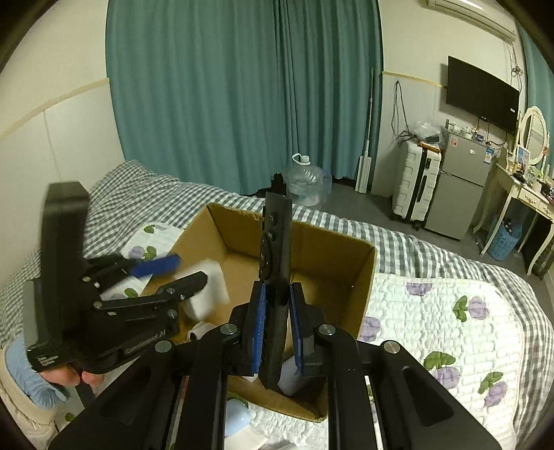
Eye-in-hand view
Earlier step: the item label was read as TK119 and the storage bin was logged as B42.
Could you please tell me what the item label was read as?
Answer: TK119
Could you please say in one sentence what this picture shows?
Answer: A black gripper holds a long dark object over an open cardboard box on a bed in a bedroom with teal curtains.
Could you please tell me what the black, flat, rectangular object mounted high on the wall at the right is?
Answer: A television
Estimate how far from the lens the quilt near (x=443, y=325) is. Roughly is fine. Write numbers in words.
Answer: Eight inches
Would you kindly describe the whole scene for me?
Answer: A black gripper reaches over an open cardboard box on a bed covered with a floral and checked spread, with a long dark object held upright above the box. A person's hand is visible at the lower left. Behind the bed are teal curtains, a large clear water bottle, a pale suitcase, a small grey fridge, a wall-mounted television and a dressing table with an oval mirror.
